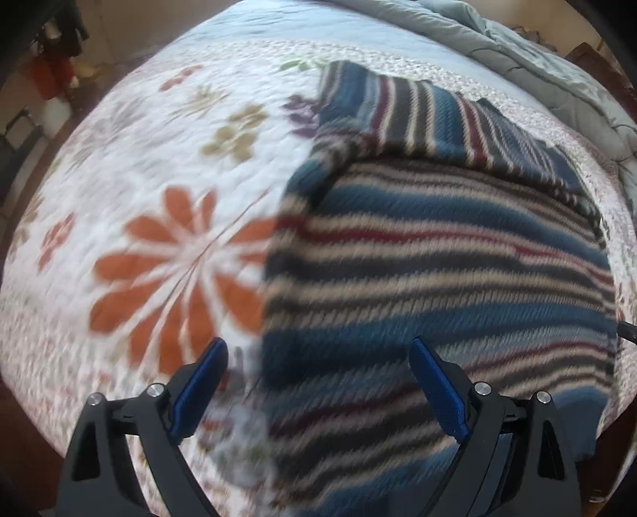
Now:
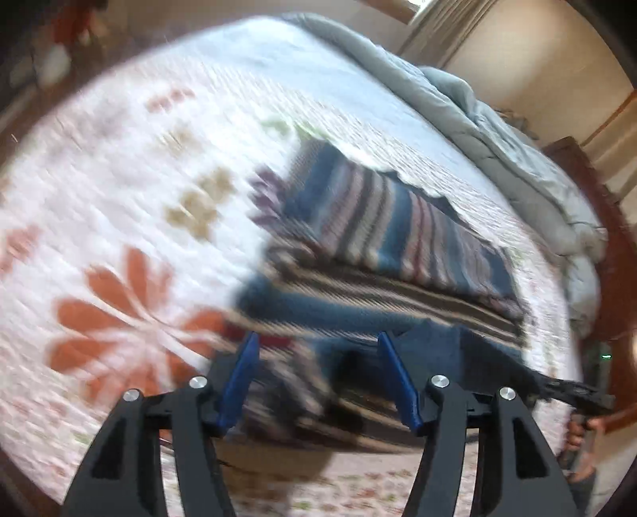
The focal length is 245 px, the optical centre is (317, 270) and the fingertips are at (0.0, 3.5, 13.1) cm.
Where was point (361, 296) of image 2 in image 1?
[425, 183]
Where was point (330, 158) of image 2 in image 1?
[357, 71]
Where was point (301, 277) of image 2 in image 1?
[354, 170]
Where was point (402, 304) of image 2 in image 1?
[474, 191]
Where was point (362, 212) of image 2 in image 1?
[408, 108]
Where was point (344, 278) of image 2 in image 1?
[402, 167]
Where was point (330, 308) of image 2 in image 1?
[394, 197]
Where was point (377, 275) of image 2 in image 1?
[438, 163]
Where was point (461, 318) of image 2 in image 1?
[537, 208]
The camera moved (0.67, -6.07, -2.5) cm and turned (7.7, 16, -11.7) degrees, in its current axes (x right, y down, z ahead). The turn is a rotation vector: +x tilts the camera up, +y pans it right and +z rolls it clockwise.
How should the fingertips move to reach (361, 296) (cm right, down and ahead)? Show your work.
In image 1: (425, 183)
Lens distortion: too large to triangulate
Depth by eye ~ 24.2 cm
Right of the camera = (x - centre x) * depth / focal length = (361 - 317) * 24.2 / 245 = 4.3 cm
Down from the camera = (y - centre y) * depth / focal length = (296 - 270) * 24.2 / 245 = 2.6 cm
Offset = (right, down, depth) - fingertips = (4.3, 2.6, 24.2) - (0.0, 3.5, 13.1) = (4.3, -0.9, 11.1) cm
Would closing now pinch that exact spot? no
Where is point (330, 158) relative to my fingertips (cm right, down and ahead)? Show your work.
In image 1: (357, 71)
Lens distortion: too large to triangulate
Depth by eye ~ 29.8 cm
Right of the camera ~ 1.7 cm
Down from the camera ~ -14.8 cm
Offset = (right, down, depth) - fingertips = (1.7, -14.8, 29.8) - (0.0, 3.5, 13.1) = (1.7, -18.3, 16.7) cm
Would closing now pinch that exact spot? no
